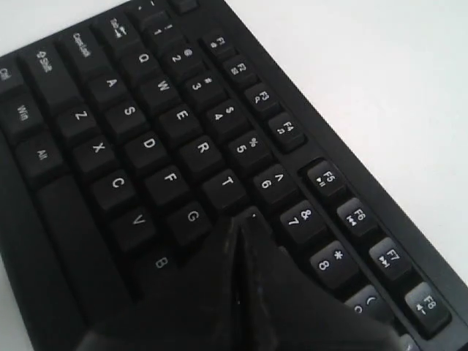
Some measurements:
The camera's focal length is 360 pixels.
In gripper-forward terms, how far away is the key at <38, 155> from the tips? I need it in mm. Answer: 46 mm
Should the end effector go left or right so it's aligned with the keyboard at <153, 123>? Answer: left
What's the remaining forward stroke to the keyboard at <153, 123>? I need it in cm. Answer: 5.7 cm
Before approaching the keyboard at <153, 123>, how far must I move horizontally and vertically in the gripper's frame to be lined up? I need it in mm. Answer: left: 37 mm; up: 33 mm
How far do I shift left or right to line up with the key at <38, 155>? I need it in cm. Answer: left: 8.4 cm
